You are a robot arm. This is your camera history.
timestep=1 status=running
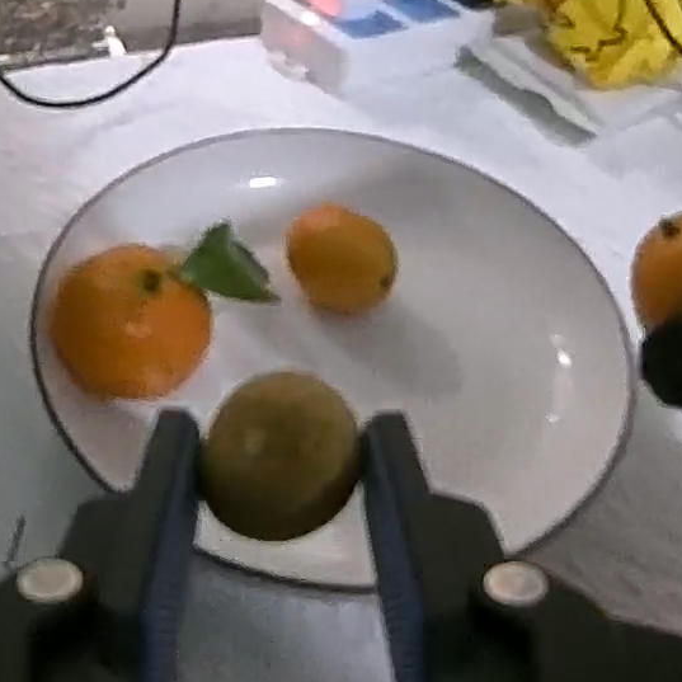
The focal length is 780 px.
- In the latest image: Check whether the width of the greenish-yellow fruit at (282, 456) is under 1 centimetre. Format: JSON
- {"estimate": false}
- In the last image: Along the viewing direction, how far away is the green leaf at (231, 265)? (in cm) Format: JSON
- {"estimate_cm": 21.7}
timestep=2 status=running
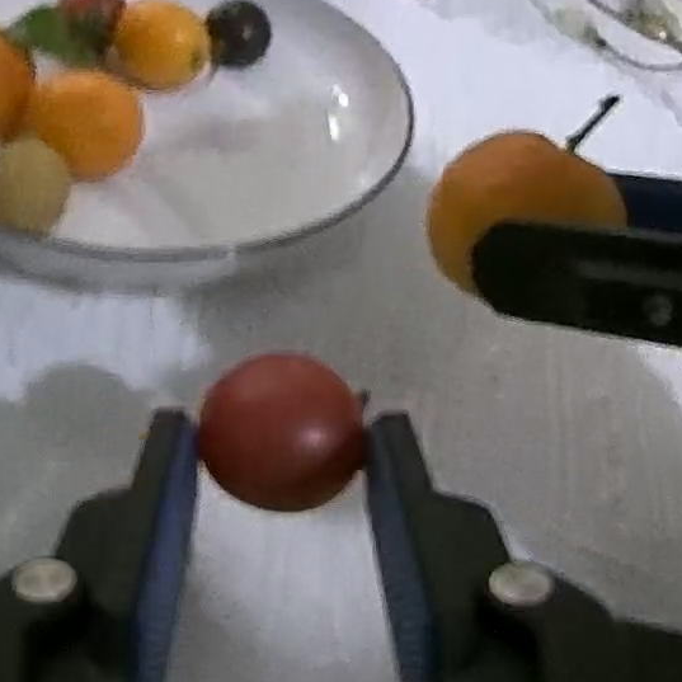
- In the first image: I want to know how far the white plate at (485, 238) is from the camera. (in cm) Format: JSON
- {"estimate_cm": 26.9}
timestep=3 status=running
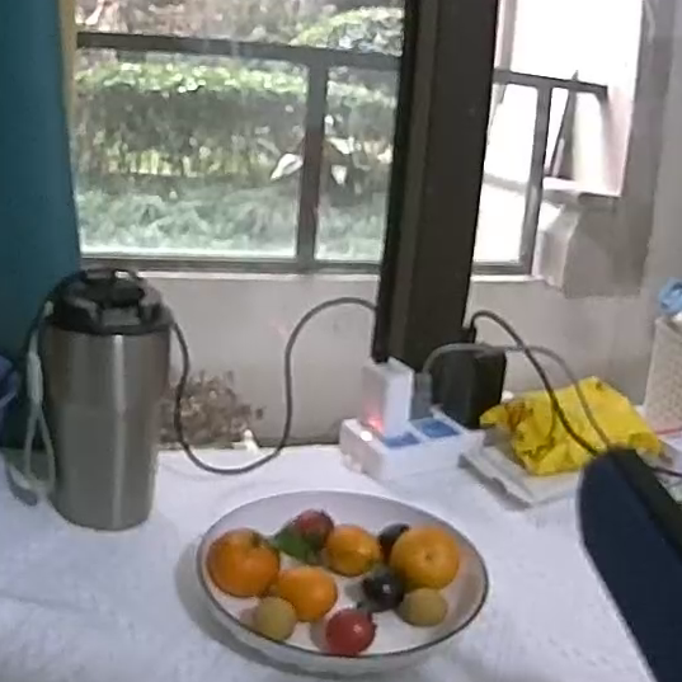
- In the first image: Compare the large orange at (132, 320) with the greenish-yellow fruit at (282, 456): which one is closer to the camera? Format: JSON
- {"estimate": "greenish-yellow fruit"}
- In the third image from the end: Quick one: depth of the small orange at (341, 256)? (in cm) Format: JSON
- {"estimate_cm": 23.5}
